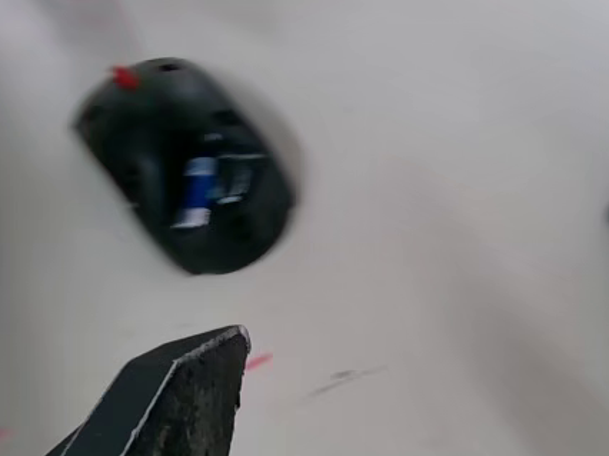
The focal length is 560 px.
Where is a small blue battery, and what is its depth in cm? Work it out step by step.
Location: (202, 167)
Opposite edges: (189, 228), (205, 157)
Size in pixels = √((205 − 189)² + (228 − 157)²) = 73 px
True size ≈ 2.7 cm
Distance from the camera = focal length × true size / size in pixels = 560 × 2.7 / 73 = 20.7 cm
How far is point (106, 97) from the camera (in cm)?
22.0
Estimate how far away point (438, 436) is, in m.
0.174
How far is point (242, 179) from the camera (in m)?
0.198
